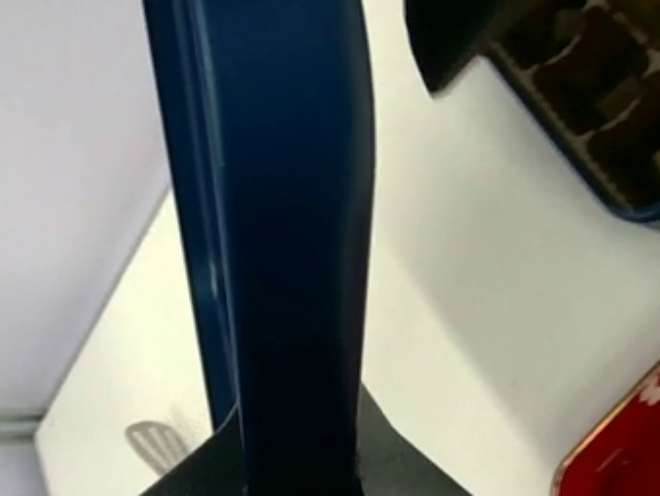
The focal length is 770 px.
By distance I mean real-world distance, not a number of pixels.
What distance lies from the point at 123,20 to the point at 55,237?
0.699 feet

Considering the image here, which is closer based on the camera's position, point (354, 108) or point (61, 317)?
point (354, 108)

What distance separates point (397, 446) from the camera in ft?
0.338

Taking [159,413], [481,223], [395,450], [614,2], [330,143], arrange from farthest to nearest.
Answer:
[159,413]
[481,223]
[614,2]
[395,450]
[330,143]

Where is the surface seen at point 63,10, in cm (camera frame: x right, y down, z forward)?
(-18.5, -16.5, 54.0)

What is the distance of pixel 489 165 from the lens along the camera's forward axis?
0.408m

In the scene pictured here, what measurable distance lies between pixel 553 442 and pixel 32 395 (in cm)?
62.7

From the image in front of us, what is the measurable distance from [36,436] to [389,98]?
0.572 m

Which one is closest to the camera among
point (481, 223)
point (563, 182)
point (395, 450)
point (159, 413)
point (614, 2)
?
point (395, 450)

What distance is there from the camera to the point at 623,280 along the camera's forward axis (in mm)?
342

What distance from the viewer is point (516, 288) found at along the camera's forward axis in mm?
383

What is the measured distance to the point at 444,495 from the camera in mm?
86

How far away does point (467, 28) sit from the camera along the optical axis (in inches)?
4.86

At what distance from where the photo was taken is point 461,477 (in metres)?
0.390

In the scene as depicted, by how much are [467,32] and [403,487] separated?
73 mm

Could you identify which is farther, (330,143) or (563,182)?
(563,182)

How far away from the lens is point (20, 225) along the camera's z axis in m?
0.652

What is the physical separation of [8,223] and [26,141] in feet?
0.280

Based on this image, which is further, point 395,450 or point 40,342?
point 40,342

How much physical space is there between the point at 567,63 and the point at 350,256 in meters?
0.290

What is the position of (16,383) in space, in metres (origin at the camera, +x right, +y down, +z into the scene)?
(-0.328, 0.142, 0.789)

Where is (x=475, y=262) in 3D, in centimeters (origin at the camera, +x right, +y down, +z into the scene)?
(7.6, 0.8, 40.4)

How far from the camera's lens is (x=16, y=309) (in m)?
0.716
